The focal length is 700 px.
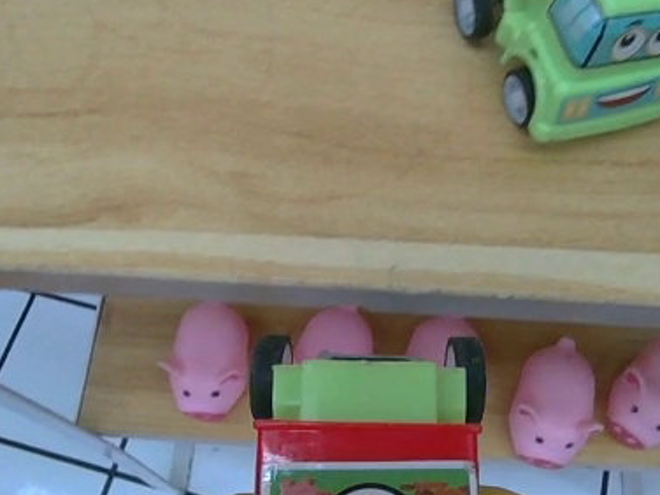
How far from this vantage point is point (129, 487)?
0.428 meters

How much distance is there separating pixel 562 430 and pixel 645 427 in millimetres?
34

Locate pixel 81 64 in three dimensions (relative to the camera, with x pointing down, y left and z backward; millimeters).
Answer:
(-38, 51, -145)

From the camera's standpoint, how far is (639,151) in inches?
5.22

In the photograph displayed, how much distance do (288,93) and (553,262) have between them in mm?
61

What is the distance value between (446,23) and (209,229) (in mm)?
67

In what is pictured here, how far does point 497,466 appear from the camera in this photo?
0.429 metres

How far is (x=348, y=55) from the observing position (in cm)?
14.5

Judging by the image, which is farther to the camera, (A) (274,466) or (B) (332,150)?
(B) (332,150)

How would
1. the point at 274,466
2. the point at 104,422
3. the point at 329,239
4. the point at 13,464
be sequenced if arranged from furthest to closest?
the point at 13,464 → the point at 104,422 → the point at 329,239 → the point at 274,466

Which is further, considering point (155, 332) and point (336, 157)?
point (155, 332)

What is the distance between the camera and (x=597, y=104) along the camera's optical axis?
0.125 m

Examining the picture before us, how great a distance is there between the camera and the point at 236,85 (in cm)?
14.2

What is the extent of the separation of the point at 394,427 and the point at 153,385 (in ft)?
0.759

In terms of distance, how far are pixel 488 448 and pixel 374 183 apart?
180mm

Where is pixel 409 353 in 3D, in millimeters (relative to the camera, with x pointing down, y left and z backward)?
(43, -32, -276)

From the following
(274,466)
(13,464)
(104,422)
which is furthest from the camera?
(13,464)

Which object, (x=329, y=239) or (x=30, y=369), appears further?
(x=30, y=369)

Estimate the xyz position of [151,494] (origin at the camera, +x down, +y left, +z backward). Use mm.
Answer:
(153, 111, -426)

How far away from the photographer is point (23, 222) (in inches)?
5.11

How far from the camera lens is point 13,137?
13.8cm

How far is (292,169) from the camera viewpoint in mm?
133

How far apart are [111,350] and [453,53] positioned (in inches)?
8.40
